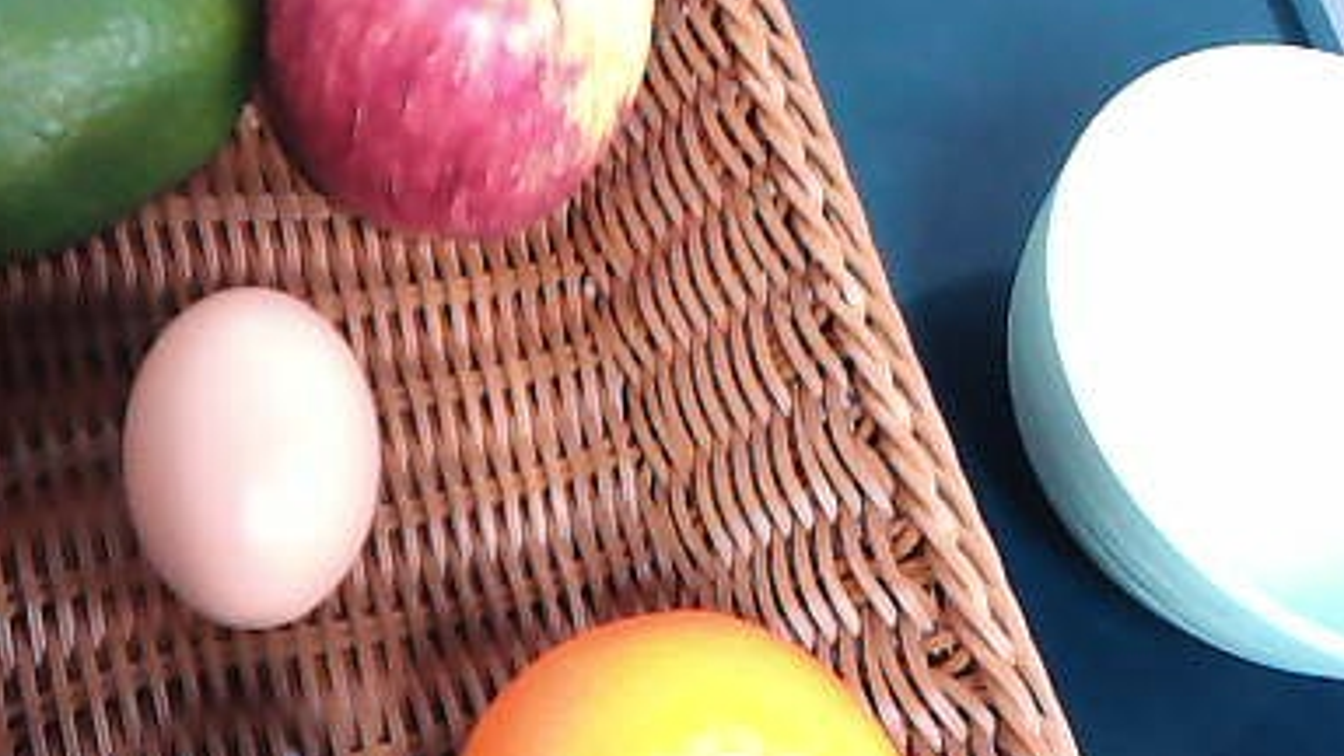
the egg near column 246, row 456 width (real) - 4.2 cm
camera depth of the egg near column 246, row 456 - 25.9 cm
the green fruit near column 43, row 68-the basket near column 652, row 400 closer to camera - the green fruit
